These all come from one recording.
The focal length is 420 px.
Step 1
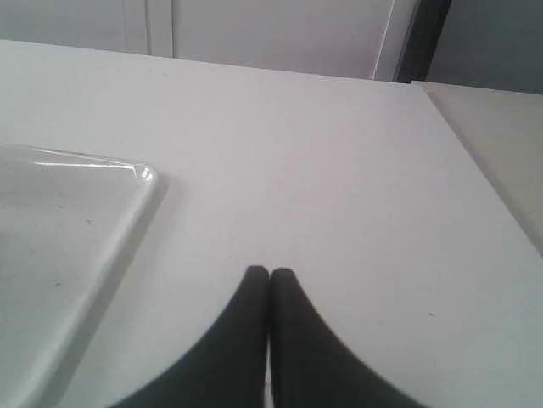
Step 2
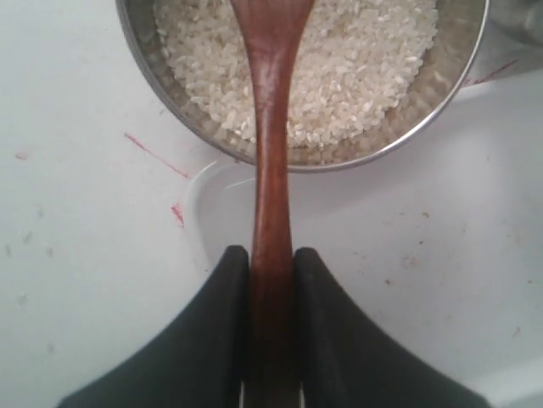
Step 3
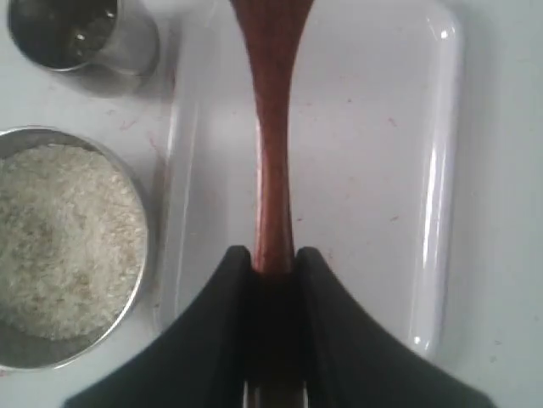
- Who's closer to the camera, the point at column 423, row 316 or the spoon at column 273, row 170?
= spoon at column 273, row 170
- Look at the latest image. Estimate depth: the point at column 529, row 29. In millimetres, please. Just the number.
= 307
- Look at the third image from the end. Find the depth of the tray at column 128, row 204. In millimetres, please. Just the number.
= 398
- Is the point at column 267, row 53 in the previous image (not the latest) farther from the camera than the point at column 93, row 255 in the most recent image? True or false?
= False.
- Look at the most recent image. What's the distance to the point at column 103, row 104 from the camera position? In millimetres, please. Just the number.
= 320
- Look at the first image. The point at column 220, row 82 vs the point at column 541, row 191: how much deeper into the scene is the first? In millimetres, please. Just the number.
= 197
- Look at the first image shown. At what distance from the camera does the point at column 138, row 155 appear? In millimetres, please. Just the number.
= 473
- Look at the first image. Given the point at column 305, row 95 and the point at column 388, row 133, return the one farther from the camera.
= point at column 305, row 95
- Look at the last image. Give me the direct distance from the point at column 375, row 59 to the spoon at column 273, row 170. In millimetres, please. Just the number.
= 240
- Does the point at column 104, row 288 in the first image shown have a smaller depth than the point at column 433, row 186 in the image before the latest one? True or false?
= False.
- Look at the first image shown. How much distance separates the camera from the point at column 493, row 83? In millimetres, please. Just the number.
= 874
